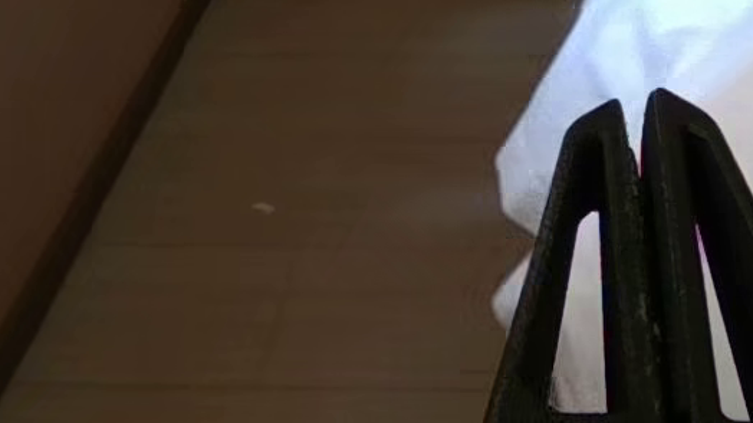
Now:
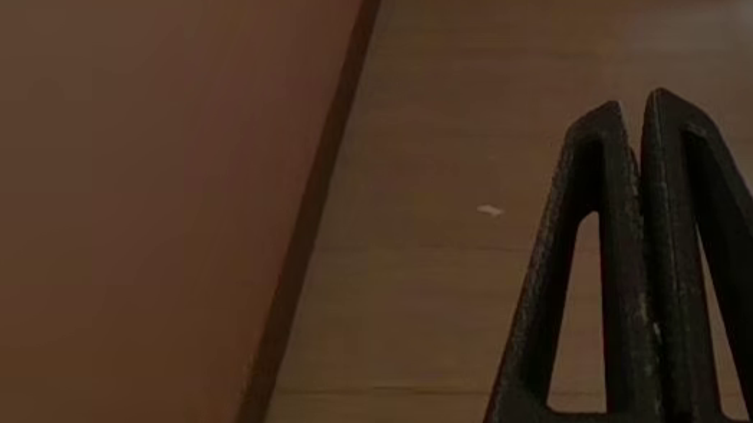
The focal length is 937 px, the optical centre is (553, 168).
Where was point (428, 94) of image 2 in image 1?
[234, 95]
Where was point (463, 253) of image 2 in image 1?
[228, 251]
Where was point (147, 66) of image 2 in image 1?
out of view
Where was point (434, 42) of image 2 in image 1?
[252, 44]
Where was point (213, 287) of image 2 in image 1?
out of view
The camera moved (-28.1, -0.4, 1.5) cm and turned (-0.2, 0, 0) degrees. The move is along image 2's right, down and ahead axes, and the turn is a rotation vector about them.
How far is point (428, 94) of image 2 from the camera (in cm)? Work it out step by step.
Same point in image 1: (234, 95)
Lens distortion: small
With the camera's turn undone = (234, 95) rotated by (0.2, 0, 0) degrees = (234, 92)
Parallax in x = 234 - 428 = -194 px
Pixels from centre = 234 - 553 = -319 px
Depth = (focal length * move right - pixels from centre * move ahead) / parallax = (937 * (-28.1) - (-319) * 1.5) / (-194) = (-26329.7 - (-478.5)) / (-194) = -25851.2 / (-194) = 133.3 cm
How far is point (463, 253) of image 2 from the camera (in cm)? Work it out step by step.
Same point in image 1: (228, 251)
Lens distortion: small
With the camera's turn undone = (228, 251) rotated by (0.2, 0, 0) degrees = (228, 248)
Parallax in x = 228 - 463 = -235 px
Pixels from centre = 228 - 553 = -325 px
Depth = (focal length * move right - pixels from centre * move ahead) / parallax = (937 * (-28.1) - (-325) * 1.5) / (-235) = (-26329.7 - (-487.5)) / (-235) = -25842.2 / (-235) = 110.0 cm
